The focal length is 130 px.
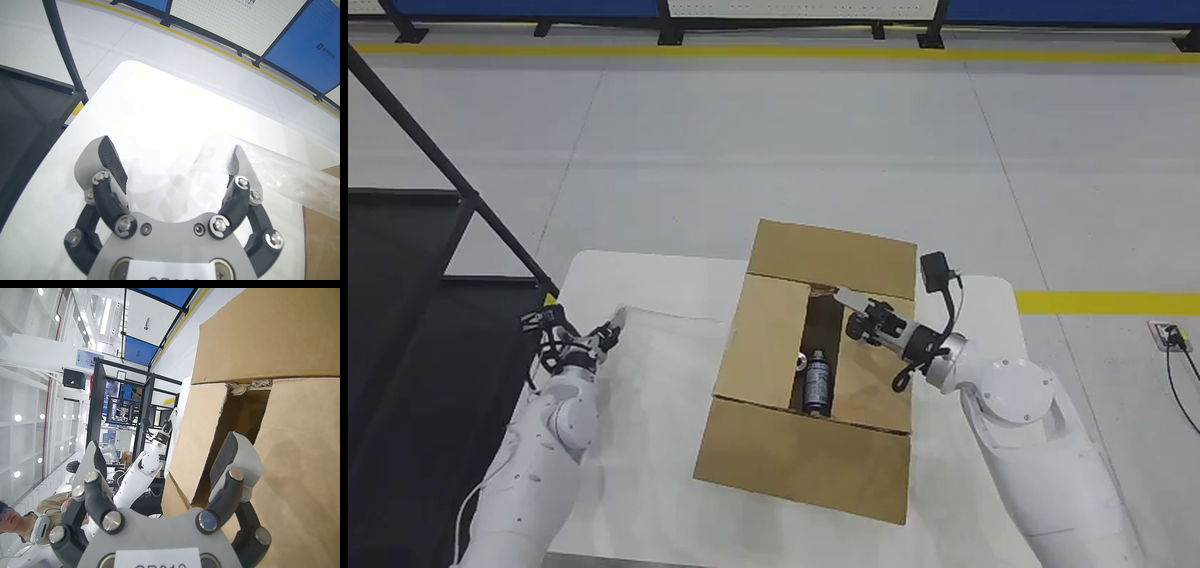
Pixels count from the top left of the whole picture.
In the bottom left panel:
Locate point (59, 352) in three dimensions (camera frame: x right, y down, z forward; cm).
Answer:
(-252.3, -178.9, 290.4)

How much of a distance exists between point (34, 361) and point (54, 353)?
0.531 metres

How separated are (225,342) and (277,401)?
0.122 m

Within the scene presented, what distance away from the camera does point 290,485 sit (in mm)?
102

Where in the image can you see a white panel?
(148, 322)

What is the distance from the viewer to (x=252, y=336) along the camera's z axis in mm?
140

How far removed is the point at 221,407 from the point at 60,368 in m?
4.109

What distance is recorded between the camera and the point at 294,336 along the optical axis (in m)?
0.099

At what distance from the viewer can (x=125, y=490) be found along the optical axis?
536 mm

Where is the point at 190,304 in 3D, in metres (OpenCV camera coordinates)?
(0.426, -2.147, 2.096)

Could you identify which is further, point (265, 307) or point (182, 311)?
point (182, 311)

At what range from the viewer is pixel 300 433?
0.098m

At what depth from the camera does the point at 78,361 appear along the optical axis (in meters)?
3.025

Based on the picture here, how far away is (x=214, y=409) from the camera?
206mm

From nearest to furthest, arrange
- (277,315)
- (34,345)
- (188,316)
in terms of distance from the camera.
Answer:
(277,315) < (188,316) < (34,345)

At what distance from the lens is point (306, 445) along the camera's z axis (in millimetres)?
93

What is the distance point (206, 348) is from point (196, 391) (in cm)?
8.0

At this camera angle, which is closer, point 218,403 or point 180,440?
point 218,403
